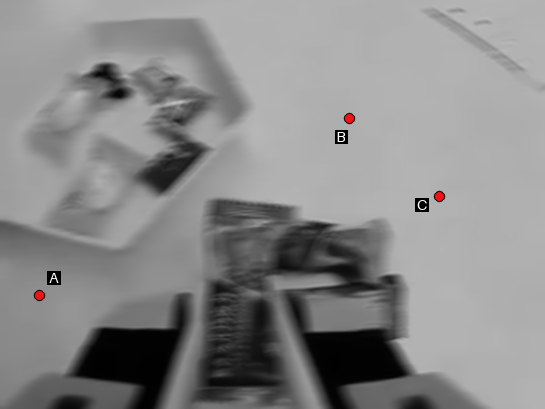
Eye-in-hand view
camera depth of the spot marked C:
0.225 metres.
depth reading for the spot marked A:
0.190 metres.
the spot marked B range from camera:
0.254 metres.
